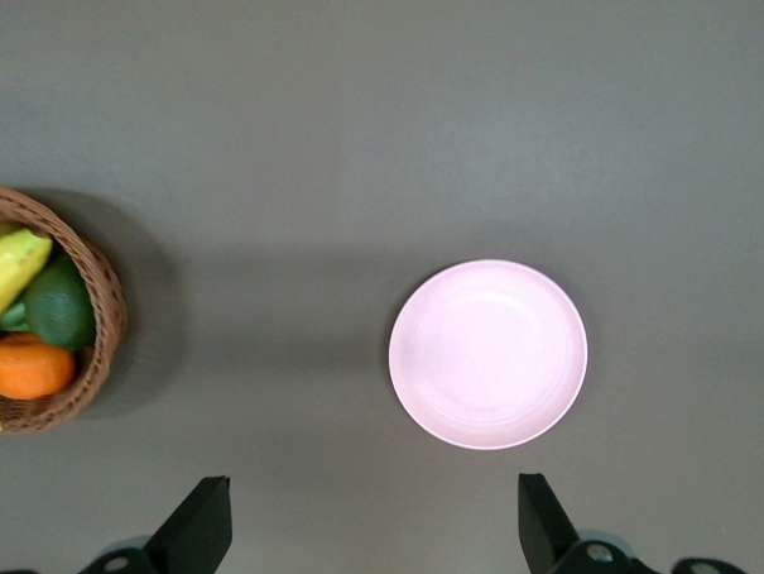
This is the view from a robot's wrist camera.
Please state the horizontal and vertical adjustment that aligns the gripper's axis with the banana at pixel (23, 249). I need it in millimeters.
Left 322mm; up 78mm
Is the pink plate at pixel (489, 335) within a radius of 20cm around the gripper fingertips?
No
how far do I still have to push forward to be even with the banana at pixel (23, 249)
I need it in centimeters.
27.3cm
